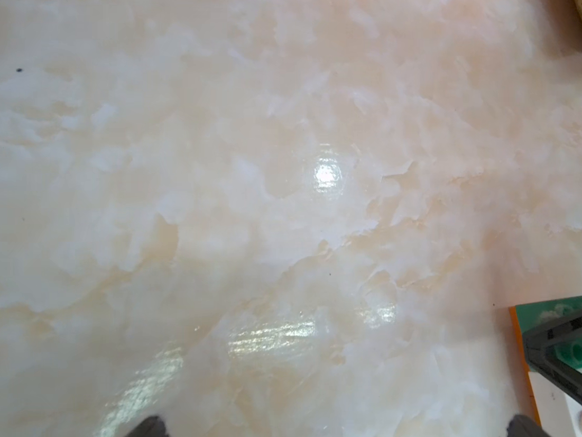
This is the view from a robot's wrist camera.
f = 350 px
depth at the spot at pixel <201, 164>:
0.188 meters
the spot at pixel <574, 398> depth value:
0.141 meters
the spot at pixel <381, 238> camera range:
0.196 meters
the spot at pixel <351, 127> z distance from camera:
0.214 meters
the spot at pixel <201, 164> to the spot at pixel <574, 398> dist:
0.205 meters
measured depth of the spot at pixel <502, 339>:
0.191 meters
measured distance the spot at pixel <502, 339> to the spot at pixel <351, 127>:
0.149 meters
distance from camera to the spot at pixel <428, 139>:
0.224 meters
